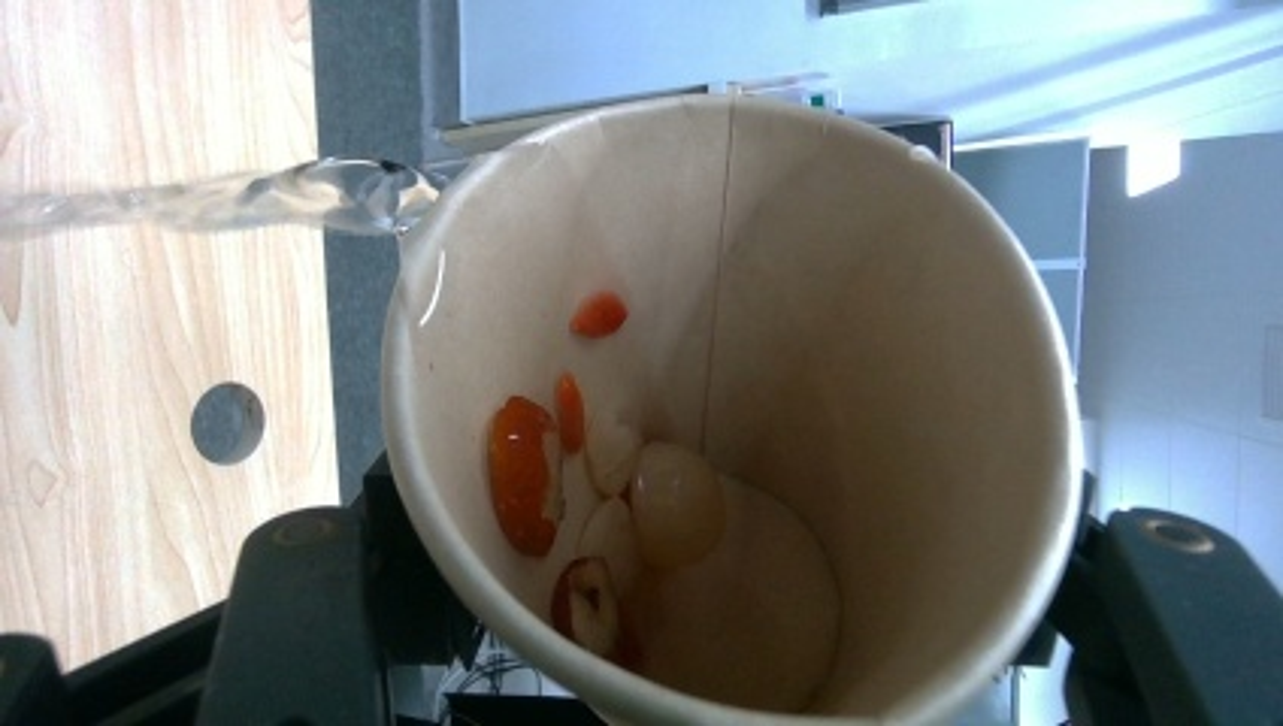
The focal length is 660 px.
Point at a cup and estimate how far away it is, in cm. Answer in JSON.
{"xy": [724, 409], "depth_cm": 15.7}
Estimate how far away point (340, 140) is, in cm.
131.2
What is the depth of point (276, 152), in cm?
43.0
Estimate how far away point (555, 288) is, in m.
0.112
